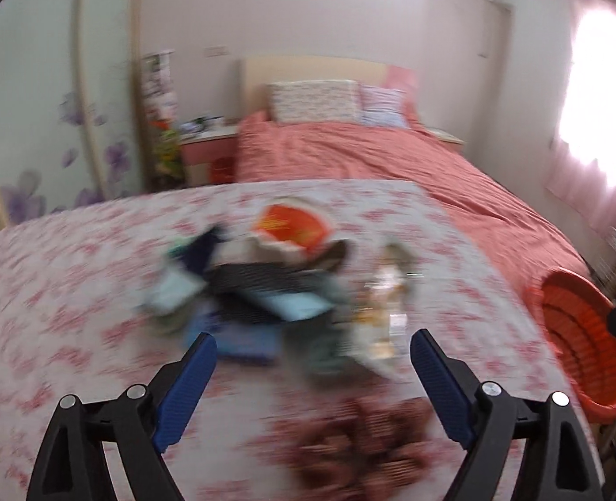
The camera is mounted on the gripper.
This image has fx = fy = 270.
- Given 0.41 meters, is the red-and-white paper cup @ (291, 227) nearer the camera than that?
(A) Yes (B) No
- A
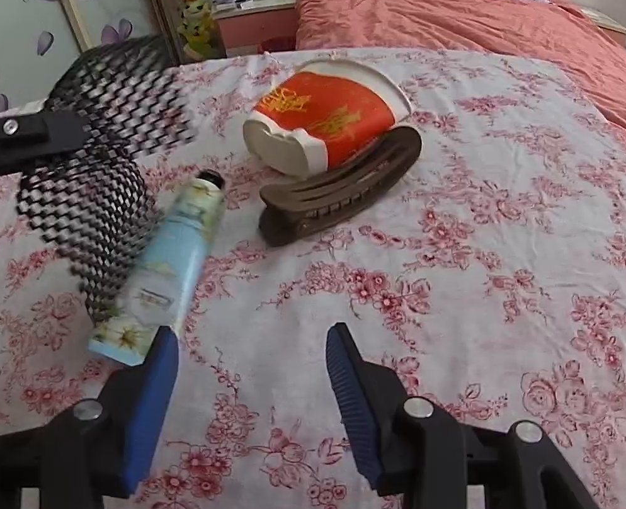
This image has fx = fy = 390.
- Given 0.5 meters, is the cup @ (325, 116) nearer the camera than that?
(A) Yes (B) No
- A
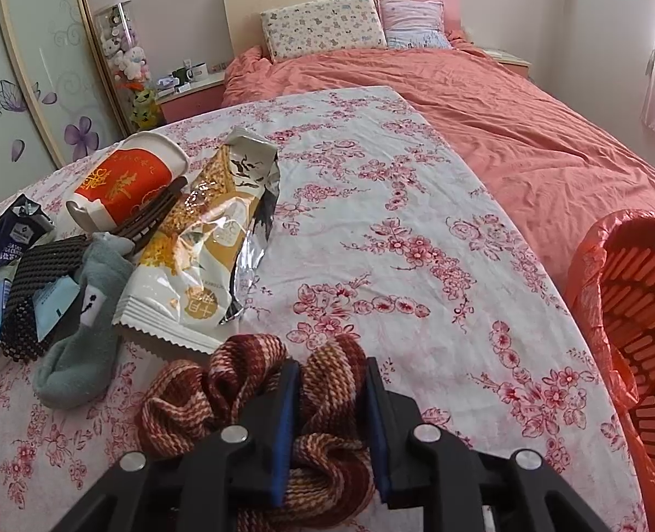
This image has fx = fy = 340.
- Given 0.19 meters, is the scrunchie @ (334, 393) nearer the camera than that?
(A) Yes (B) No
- A
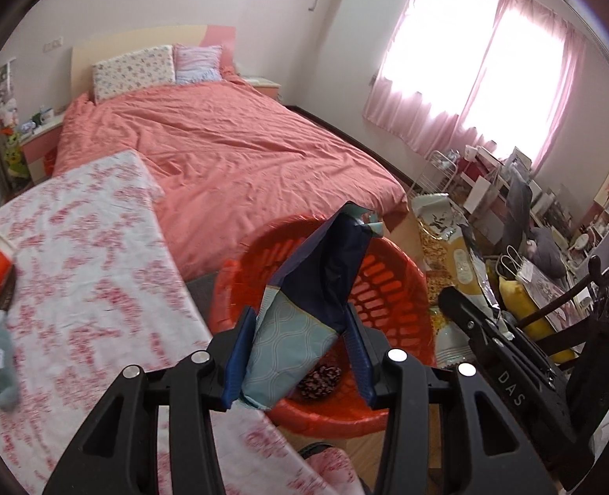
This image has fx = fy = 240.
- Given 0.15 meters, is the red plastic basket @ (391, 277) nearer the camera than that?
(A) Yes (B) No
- B
